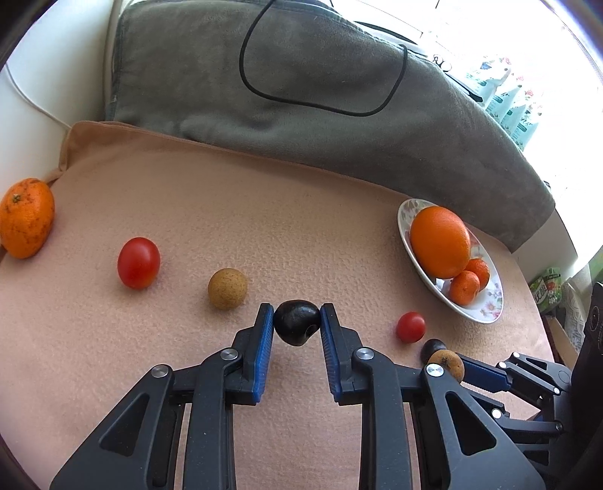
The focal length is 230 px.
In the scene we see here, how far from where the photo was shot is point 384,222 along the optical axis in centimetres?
25.6

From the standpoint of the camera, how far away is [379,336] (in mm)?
160

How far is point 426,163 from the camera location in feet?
0.792

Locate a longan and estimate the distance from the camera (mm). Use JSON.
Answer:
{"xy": [227, 288], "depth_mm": 132}

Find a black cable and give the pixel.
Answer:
[390,95]

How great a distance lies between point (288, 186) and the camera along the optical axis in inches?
9.54

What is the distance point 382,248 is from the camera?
0.225 meters

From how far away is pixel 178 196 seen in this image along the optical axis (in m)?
0.187

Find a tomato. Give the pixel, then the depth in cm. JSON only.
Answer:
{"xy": [138, 262], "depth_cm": 11.6}

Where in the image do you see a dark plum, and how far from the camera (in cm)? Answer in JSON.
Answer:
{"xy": [297, 326], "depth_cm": 10.8}

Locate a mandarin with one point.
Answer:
(25, 218)

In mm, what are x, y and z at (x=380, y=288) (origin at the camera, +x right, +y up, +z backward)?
(72, -33, -191)

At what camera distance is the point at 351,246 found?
21.4 centimetres

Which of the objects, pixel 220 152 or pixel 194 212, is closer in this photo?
pixel 194 212

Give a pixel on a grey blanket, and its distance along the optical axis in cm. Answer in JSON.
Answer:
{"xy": [299, 110], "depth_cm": 21.3}

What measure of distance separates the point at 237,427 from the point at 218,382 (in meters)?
0.062

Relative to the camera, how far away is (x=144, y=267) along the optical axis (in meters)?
0.119

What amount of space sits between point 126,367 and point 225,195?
0.543ft

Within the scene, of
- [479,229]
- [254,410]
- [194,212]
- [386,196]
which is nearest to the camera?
[254,410]

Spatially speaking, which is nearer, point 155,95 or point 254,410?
point 254,410

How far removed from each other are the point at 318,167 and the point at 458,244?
0.577 feet

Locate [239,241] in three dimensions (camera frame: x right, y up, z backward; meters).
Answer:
(-0.045, 0.008, -0.178)

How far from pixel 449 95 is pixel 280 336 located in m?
0.293
